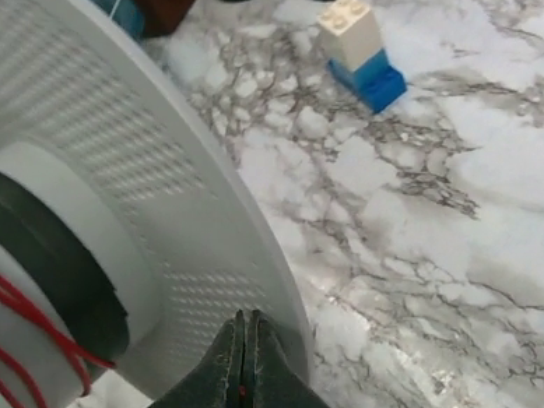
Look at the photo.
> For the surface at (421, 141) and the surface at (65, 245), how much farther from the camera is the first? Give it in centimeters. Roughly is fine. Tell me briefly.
26 centimetres farther.
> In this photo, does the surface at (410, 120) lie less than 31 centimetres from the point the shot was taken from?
No
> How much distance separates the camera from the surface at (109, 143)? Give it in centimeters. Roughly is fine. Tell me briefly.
Approximately 15 centimetres.
